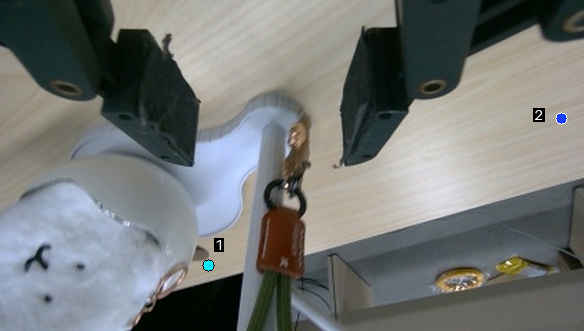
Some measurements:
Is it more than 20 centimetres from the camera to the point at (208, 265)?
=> yes
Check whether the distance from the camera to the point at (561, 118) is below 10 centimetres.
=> no
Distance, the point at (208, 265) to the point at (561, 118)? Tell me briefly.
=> approx 44.1 centimetres
